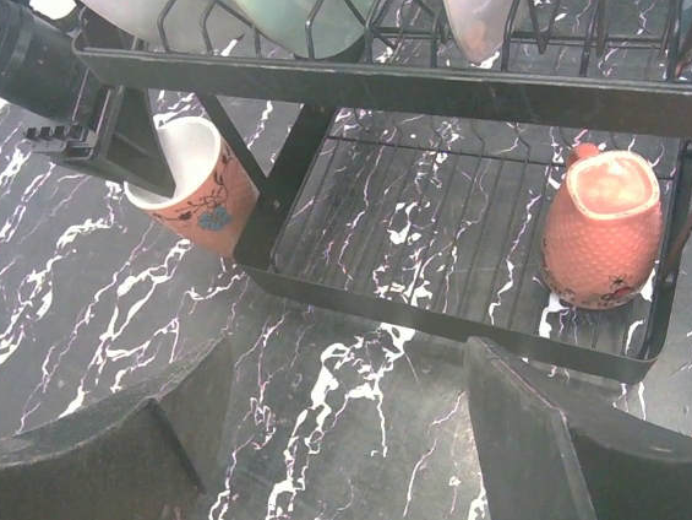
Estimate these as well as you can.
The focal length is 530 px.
* **distance the surface at (176, 350) to the surface at (235, 201) (centimeters):** 13.6
* **distance the surface at (297, 190) to the surface at (55, 357) (centimeters):** 26.3
* **distance the surface at (548, 9) to the surface at (391, 496) (centimeters):** 45.6
* **camera-to-surface at (55, 357) distance (centimeters):** 47.3
* **range offset the surface at (176, 350) behind the surface at (391, 496) (centimeters):** 10.0
* **distance camera to the surface at (297, 190) (centimeters):** 44.6
* **depth reading for the surface at (548, 9) (centimeters):** 50.6
